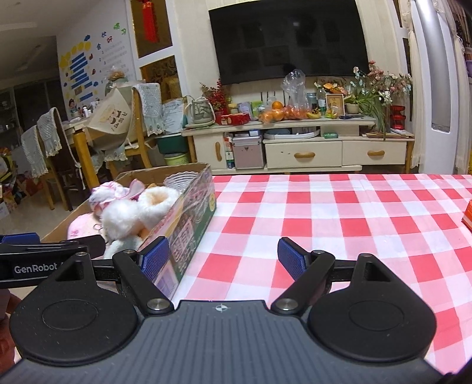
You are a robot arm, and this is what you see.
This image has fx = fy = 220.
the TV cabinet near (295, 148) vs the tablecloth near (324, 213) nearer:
tablecloth
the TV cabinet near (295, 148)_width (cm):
17.1
